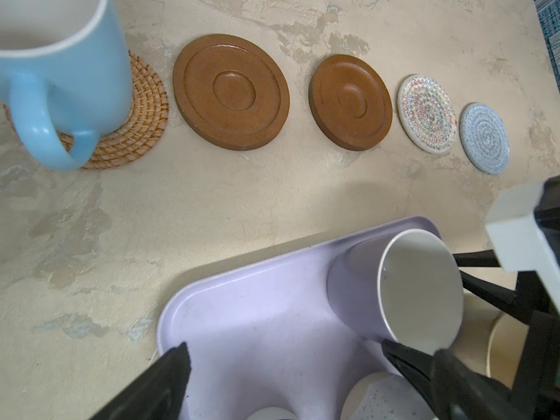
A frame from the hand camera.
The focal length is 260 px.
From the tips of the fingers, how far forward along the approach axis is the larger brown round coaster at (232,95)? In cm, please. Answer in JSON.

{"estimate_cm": 21.5}

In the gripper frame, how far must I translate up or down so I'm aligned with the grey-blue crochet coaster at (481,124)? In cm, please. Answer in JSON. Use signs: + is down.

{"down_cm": -2.4}

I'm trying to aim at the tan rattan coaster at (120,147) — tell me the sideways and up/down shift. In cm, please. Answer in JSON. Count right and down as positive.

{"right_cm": -15.1, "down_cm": -3.8}

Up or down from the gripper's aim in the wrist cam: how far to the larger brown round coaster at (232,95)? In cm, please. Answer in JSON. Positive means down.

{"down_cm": -7.1}

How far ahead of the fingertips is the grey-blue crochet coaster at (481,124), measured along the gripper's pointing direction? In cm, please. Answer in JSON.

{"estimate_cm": 35.0}

